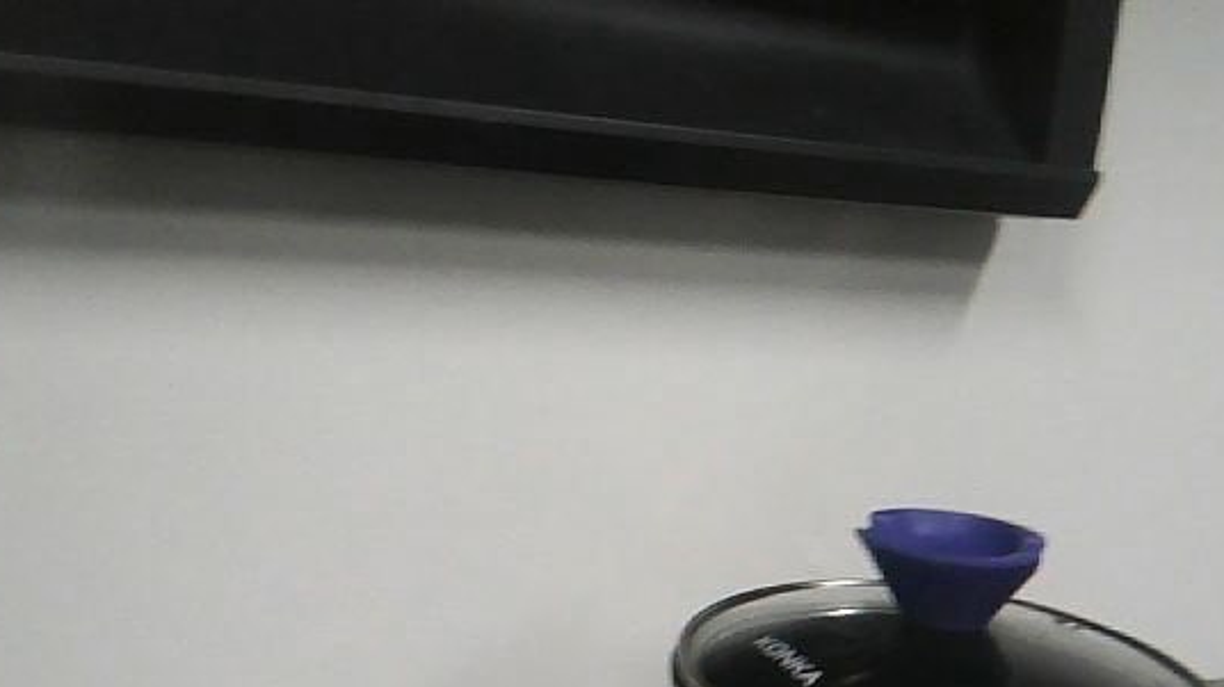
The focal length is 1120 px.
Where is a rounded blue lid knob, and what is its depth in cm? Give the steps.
Position in the image: (951, 564)
Edge pixels: (873, 557), (1022, 582)
Size in pixels = sqrt((1022 - 873)^2 + (582 - 557)^2) = 151 px
Real size: about 4.5 cm
Depth = focal length * real size / size in pixels = 1120 * 4.5 / 151 = 33.4 cm
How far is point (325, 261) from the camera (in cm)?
50.9
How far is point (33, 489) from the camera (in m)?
0.486
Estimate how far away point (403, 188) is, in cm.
51.4
